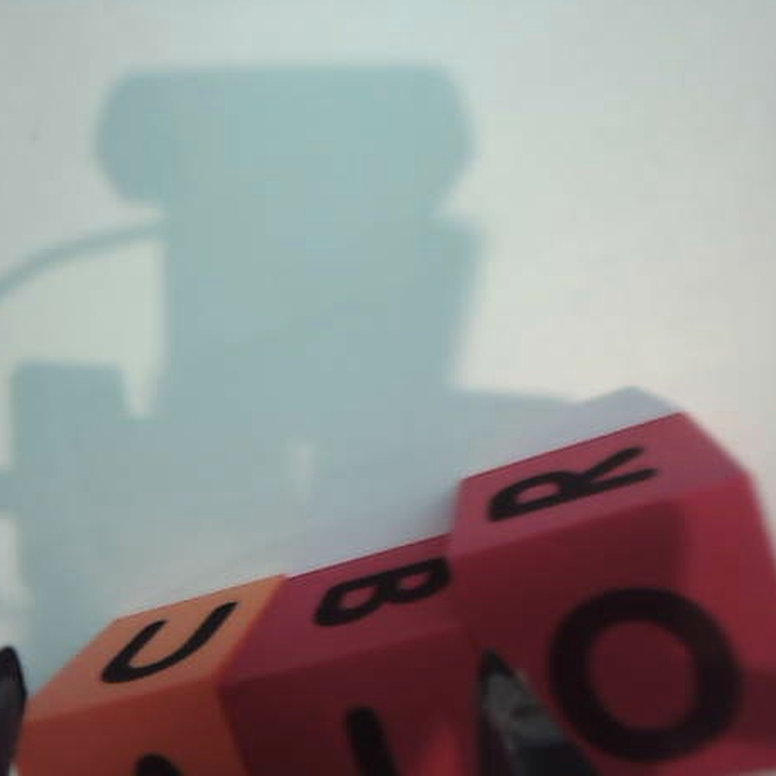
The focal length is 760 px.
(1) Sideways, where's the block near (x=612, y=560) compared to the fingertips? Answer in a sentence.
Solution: Compared with the fingertips, the block near (x=612, y=560) sits off to the side by 5.7 centimetres right.
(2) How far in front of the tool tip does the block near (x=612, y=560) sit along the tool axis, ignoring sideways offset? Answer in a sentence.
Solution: Projected onto the approach axis, the distance from the fingertips to the block near (x=612, y=560) comes to 3.2 centimetres.
